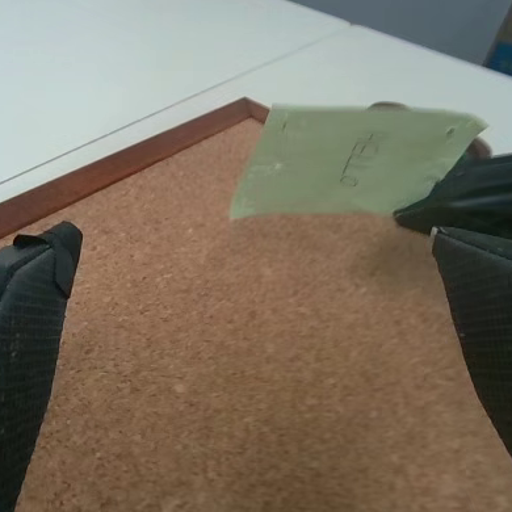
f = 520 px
At full length, the note measures close to 0.074 m.
